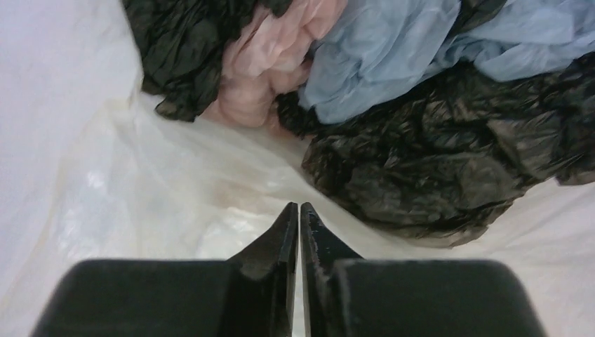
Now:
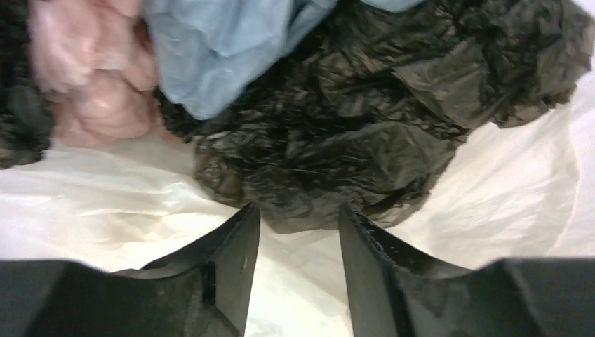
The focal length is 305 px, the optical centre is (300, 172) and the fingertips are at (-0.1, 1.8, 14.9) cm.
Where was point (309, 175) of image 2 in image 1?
[401, 181]
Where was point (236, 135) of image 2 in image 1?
[354, 139]
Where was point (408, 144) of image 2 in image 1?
[489, 173]
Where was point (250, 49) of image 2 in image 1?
[391, 80]
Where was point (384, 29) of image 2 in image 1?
[486, 92]
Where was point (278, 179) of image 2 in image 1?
[377, 179]
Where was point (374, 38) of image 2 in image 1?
[475, 97]
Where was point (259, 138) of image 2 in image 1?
[369, 147]
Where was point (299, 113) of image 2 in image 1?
[398, 138]
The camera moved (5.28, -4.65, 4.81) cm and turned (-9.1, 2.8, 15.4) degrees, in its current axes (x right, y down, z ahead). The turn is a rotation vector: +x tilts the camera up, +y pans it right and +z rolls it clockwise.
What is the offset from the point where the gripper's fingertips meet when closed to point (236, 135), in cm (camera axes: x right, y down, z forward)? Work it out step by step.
In image 1: (354, 139)
Lens distortion: small
Without the rotation = (354, 139) rotated by (9.1, -2.8, -15.4) degrees = (323, 78)
Disparity in x = 323 - 236 = 87 px
Pixels from centre = 323 - 300 = 23 px
Depth = (focal length · move right - pixels from centre · move ahead) / disparity = (305 · 5.28 - 23 · 4.81) / 87 = (1610.4 - 110.63) / 87 = 1499.77 / 87 = 17.2 cm
Right of the camera = (x - centre x) · depth / focal length = (236 - 300) · 17.2 / 305 = -3.6 cm
Down from the camera = (y - centre y) · depth / focal length = (135 - 172) · 17.2 / 305 = -2.1 cm
From the fingertips = (right, down, depth) - fingertips = (-3.6, -2.1, 17.2) - (-0.1, 1.8, 14.9) = (-3.5, -3.9, 2.3) cm
Between the fingers? no
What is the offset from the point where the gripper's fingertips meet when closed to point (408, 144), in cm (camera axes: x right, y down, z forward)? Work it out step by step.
In image 1: (489, 173)
Lens distortion: small
Without the rotation = (489, 173) rotated by (9.1, -2.8, -15.4) degrees = (461, 77)
Disparity in y = 77 - 144 = -67 px
Pixels from centre = 77 - 172 = -95 px
Depth = (focal length · move down - pixels from centre · move ahead) / disparity = (305 · (-4.65) - (-95) · 4.81) / (-67) = (-1418.25 - (-456.95)) / (-67) = -961.3 / (-67) = 14.3 cm
Right of the camera = (x - centre x) · depth / focal length = (408 - 300) · 14.3 / 305 = 5.1 cm
Down from the camera = (y - centre y) · depth / focal length = (144 - 172) · 14.3 / 305 = -1.3 cm
From the fingertips = (right, down, depth) - fingertips = (5.1, -1.3, 14.3) - (-0.1, 1.8, 14.9) = (5.2, -3.1, -0.6) cm
Between the fingers? no
